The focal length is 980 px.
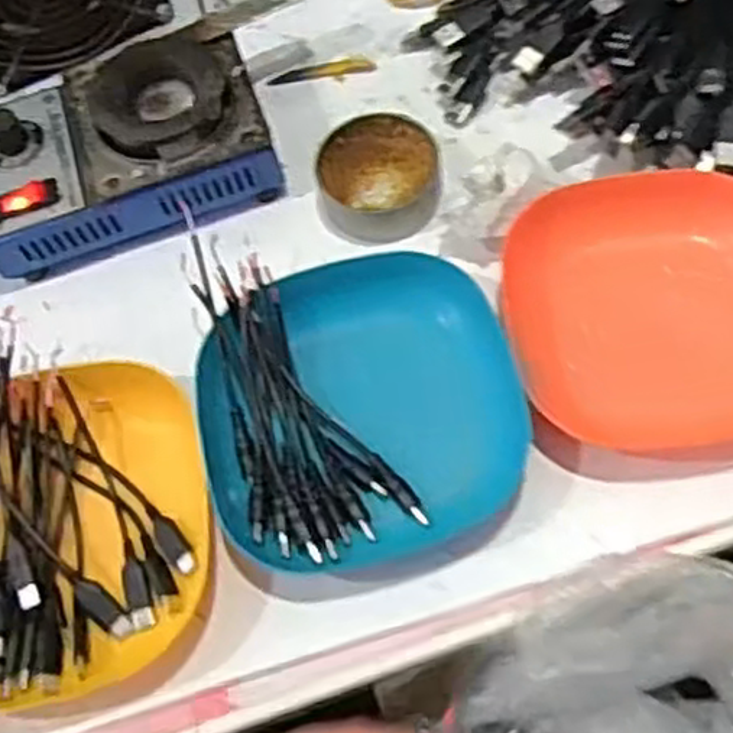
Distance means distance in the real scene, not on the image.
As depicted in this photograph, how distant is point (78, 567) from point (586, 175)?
1.003ft

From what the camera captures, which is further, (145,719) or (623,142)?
(623,142)

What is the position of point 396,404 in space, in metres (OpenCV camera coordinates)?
(0.015, 0.016, 0.449)

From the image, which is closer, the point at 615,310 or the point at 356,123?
the point at 615,310

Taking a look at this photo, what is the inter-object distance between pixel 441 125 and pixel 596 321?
0.147 metres

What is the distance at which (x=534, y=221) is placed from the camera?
18.37 inches

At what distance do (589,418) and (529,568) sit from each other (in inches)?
2.89

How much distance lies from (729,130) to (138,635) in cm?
35.3

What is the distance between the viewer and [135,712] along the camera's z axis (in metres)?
0.419

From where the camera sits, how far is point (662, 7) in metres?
0.501

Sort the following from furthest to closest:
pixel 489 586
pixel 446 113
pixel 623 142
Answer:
pixel 446 113 → pixel 623 142 → pixel 489 586

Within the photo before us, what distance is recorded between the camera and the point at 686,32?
490 mm

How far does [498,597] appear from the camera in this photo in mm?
417

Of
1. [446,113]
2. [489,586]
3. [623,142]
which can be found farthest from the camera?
[446,113]

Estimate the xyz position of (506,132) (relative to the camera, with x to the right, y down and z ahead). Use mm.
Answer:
(77, -129, 525)

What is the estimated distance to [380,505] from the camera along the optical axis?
1.421 ft

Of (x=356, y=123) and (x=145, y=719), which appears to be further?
(x=356, y=123)

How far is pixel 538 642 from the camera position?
0.390 meters

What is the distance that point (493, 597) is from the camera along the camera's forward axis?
1.364ft

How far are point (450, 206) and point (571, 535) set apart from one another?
16.0 centimetres

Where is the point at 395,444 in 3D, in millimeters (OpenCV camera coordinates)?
(14, 34, 443)

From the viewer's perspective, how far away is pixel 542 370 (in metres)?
0.453

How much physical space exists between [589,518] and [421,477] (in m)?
0.074
